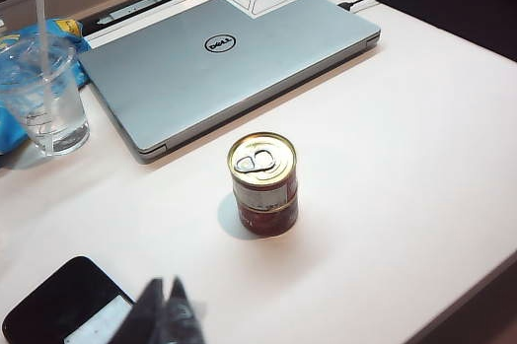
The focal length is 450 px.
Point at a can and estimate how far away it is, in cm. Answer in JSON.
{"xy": [261, 160], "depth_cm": 35.1}
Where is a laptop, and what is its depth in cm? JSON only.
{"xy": [184, 74], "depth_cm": 53.3}
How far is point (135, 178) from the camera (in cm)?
45.1
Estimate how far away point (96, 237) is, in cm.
40.7
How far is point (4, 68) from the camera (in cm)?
44.7
